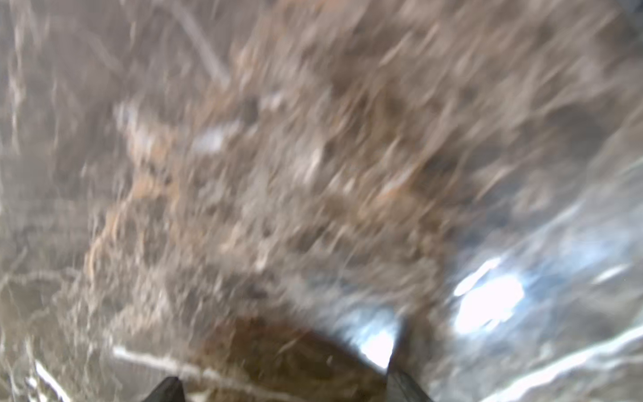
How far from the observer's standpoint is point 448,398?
0.312 ft

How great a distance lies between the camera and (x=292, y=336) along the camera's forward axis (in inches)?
3.86

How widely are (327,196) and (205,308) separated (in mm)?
59

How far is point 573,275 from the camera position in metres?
0.080

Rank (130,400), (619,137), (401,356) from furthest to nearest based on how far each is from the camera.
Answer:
(130,400) > (401,356) > (619,137)

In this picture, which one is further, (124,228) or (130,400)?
(130,400)

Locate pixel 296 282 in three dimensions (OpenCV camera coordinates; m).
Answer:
(-0.008, 0.024, 0.092)

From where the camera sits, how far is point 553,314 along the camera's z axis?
0.083m

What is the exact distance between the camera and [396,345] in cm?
9.3

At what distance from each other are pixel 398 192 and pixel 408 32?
3.4 centimetres

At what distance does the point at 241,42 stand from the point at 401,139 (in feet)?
0.150

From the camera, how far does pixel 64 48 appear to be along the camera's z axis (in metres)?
0.082

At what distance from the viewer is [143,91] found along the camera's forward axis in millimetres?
82

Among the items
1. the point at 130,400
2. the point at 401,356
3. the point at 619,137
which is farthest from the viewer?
the point at 130,400

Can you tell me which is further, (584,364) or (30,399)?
(30,399)

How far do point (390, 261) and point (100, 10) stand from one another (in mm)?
102

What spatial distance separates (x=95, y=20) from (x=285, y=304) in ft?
0.311

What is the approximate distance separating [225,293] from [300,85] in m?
0.066

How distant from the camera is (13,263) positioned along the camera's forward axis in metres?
0.110

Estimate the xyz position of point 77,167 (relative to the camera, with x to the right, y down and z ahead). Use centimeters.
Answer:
(-8.2, -1.1, 9.2)

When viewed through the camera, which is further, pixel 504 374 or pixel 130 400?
pixel 130 400

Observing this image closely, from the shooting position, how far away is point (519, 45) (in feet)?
0.225

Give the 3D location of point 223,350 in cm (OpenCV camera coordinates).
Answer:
(-3.7, 5.2, 10.5)
